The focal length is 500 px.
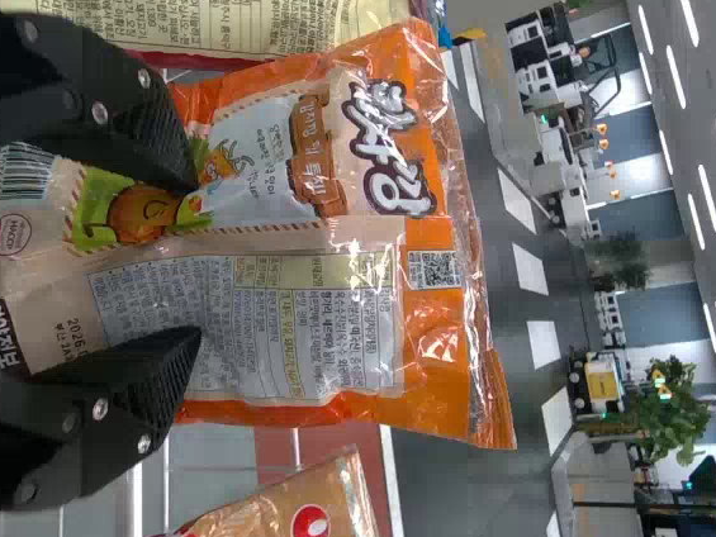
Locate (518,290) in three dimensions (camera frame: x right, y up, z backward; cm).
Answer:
(175.1, -24.1, -539.4)

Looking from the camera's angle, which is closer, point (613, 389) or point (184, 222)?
point (184, 222)

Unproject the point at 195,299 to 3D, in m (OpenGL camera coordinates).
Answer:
(-0.054, -0.010, -0.167)

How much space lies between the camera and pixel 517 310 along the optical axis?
517.5cm

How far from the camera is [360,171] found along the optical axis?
0.165m

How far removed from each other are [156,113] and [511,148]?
249.95 inches

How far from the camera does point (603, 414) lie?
6650mm

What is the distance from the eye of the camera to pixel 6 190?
15.3cm

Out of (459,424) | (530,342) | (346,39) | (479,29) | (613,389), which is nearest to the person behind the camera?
(459,424)

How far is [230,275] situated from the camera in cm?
16.5

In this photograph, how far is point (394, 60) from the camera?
166 millimetres

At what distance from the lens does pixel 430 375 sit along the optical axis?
0.162m

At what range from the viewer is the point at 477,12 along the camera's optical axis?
1.986 metres

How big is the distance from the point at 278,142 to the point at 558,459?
591.8 cm

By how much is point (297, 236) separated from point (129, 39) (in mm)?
112

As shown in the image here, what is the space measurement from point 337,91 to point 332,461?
0.410 ft

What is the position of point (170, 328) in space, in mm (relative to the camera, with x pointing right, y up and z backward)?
(-62, -20, -166)

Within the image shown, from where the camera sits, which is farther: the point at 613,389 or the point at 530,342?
the point at 613,389

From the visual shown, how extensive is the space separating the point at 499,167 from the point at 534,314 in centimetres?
176.7

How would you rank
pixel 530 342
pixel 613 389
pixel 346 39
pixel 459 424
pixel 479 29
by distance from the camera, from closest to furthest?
pixel 459 424 → pixel 346 39 → pixel 479 29 → pixel 530 342 → pixel 613 389

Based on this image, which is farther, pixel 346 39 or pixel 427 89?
pixel 346 39

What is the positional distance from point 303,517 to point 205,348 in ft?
0.212

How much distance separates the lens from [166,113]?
0.491ft
